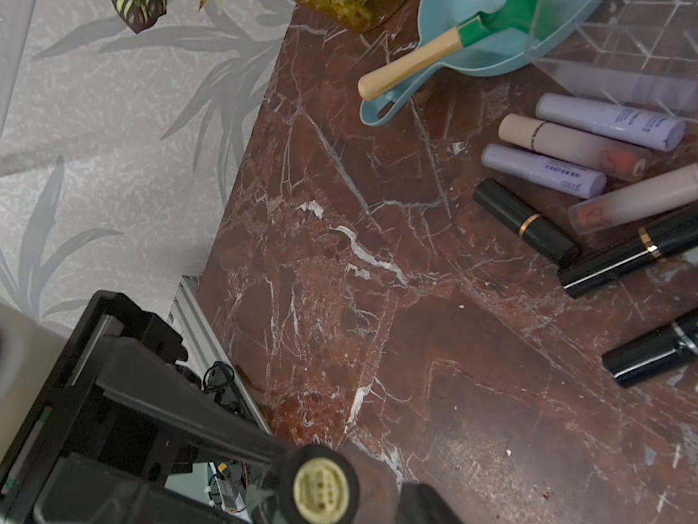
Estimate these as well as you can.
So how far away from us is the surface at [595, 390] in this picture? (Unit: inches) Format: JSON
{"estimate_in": 11.8}
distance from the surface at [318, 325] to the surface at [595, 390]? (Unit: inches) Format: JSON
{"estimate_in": 10.2}
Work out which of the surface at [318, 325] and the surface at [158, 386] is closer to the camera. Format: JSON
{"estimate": "surface at [158, 386]"}
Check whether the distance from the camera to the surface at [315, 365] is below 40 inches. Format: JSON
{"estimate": true}
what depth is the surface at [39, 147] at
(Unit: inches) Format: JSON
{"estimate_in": 22.4}
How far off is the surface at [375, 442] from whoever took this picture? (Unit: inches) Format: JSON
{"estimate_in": 16.2}
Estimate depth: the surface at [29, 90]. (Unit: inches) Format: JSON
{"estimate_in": 21.1}
